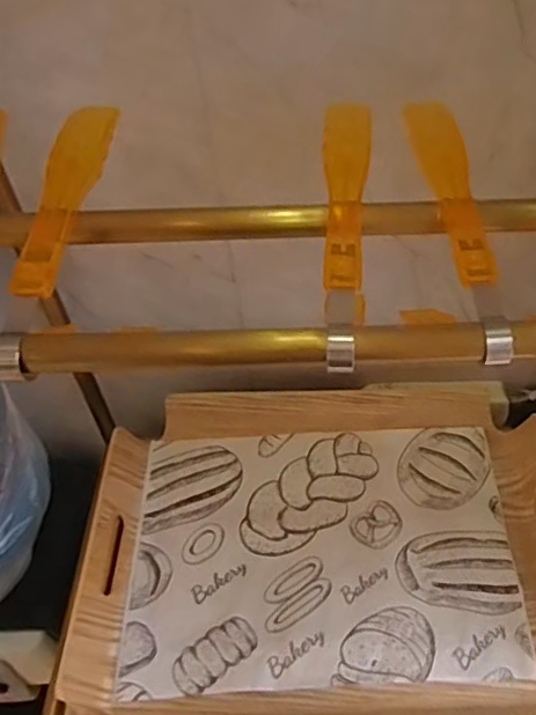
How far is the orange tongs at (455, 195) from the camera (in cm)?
38.3
